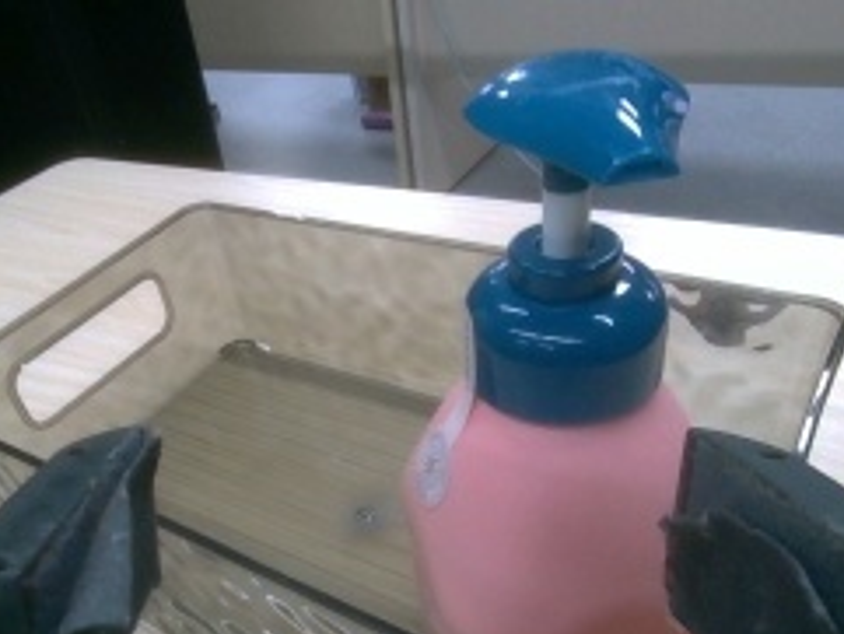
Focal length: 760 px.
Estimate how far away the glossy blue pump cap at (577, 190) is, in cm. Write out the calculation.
Real span ≈ 6.1 cm
Edge pixels: (577, 54), (577, 422)
Span in the image = 422 − 54 = 368 px
Depth = focal length × real span ÷ span in the image = 760 × 6.1 ÷ 368 = 12.6 cm
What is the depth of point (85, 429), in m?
0.324
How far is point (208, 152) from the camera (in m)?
1.387
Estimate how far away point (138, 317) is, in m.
0.429
